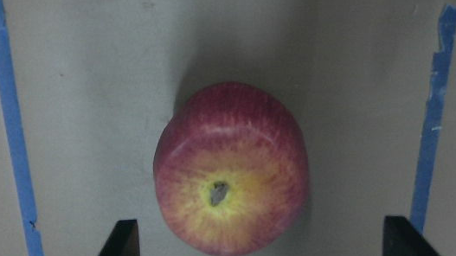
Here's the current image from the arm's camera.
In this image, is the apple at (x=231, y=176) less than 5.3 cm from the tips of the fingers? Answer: yep
